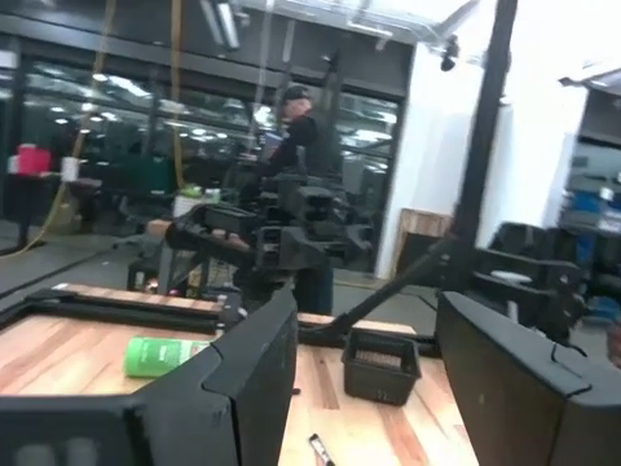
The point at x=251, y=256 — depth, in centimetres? 75.4
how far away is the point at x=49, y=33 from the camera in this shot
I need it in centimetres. 372.1
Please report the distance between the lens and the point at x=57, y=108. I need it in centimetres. 377.4
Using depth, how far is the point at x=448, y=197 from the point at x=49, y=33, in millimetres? 3843
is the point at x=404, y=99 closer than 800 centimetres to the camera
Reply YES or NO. YES
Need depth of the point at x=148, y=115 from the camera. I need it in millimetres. 3843
